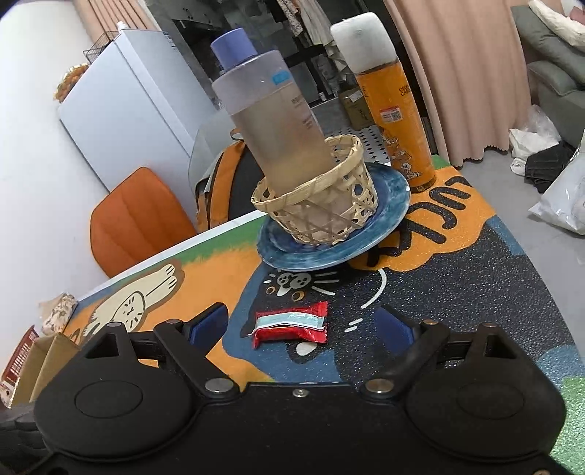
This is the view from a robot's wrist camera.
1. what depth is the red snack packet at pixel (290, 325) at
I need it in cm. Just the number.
20.1
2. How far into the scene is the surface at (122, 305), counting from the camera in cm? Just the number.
41.7
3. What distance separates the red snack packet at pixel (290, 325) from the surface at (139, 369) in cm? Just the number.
15.3
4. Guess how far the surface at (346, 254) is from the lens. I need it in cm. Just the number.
21.1
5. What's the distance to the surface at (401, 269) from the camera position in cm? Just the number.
21.2
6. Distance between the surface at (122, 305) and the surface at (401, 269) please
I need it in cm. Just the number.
46.8
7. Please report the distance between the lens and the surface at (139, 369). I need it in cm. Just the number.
5.5
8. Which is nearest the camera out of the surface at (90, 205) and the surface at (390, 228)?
surface at (390, 228)
